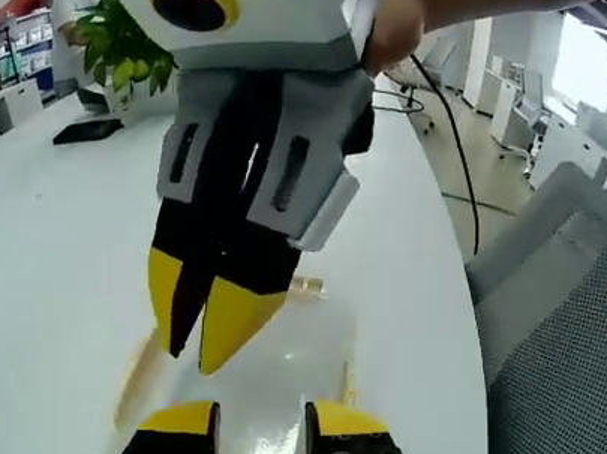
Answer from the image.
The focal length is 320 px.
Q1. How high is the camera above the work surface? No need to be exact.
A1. 224mm.

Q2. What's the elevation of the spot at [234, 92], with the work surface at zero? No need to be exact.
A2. 190mm.

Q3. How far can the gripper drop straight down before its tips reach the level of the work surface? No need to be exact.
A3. 100mm.

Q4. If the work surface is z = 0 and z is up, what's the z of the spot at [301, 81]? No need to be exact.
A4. 198mm.

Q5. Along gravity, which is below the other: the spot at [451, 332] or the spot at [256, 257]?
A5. The spot at [451, 332].

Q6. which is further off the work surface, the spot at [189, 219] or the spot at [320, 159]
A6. The spot at [320, 159].

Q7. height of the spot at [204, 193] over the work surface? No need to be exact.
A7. 151mm.

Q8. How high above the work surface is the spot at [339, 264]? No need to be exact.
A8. 0mm.

